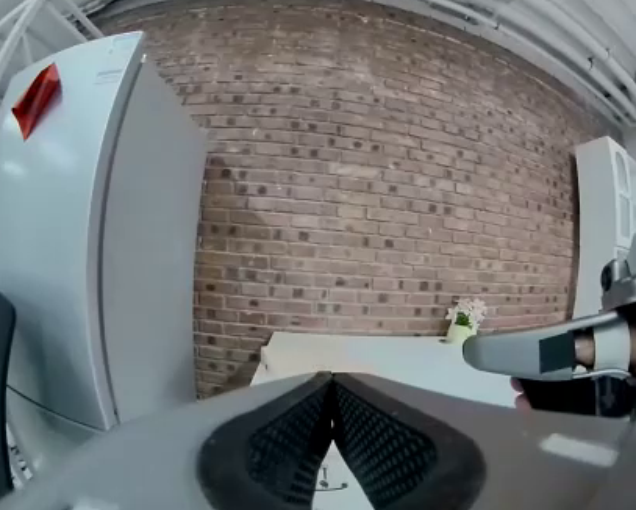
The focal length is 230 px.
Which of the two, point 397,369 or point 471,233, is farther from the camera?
point 471,233

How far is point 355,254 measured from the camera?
0.95 metres

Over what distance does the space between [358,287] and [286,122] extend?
75.2 cm

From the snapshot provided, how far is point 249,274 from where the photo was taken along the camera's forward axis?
922 mm

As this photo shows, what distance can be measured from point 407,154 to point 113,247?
1.07 meters

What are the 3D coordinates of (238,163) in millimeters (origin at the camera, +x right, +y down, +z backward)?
(-326, -375, -907)

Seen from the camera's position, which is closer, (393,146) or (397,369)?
(397,369)

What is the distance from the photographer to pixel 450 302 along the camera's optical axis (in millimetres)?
984

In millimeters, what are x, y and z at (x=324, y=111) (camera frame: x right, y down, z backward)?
(24, -616, -926)

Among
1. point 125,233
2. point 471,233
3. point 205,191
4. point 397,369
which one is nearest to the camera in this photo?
point 125,233

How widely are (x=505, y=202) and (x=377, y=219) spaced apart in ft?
2.38

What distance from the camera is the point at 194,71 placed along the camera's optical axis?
87.6cm

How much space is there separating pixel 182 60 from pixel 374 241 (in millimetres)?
1269

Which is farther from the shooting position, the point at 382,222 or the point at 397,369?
the point at 382,222

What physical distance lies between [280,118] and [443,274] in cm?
98.5

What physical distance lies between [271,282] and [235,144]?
590 millimetres

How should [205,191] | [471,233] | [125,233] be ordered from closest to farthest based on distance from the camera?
1. [125,233]
2. [205,191]
3. [471,233]

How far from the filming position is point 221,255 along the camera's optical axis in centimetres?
91.2

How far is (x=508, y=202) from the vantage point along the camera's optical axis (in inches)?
39.32

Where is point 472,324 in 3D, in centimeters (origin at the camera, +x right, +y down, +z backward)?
(62.7, 28.2, -82.7)

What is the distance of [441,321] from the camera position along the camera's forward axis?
3.224 feet

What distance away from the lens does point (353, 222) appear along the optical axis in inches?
37.23

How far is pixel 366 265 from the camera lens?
95.3 cm
